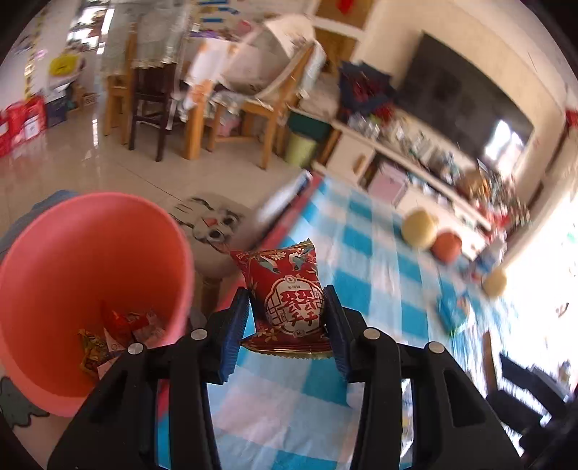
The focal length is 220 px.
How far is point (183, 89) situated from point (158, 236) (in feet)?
3.785

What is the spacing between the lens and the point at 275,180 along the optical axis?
1.372 metres

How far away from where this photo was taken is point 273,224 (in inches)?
13.23

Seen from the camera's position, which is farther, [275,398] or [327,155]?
[327,155]

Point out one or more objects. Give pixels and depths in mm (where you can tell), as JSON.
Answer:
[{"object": "pink bucket", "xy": [90, 275]}, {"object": "red snack packet", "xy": [289, 289], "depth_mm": 107}]

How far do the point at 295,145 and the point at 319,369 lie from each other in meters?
1.545

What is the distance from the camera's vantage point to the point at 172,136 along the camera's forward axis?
57.02 inches

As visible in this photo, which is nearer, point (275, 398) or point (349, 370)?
point (349, 370)

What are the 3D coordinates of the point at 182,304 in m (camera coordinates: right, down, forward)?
(-0.070, 0.047, 0.134)

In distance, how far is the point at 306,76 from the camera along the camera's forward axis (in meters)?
1.046

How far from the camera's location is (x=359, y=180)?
4.709 ft

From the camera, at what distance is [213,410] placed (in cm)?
12.3

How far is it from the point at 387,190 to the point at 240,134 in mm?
1296

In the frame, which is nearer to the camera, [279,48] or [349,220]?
[349,220]

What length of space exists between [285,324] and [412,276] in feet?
1.049

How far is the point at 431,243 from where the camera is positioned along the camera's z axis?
1.379ft

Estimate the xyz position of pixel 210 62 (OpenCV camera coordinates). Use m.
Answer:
(-0.400, -0.922, 0.855)

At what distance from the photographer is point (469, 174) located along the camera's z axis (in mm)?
1273
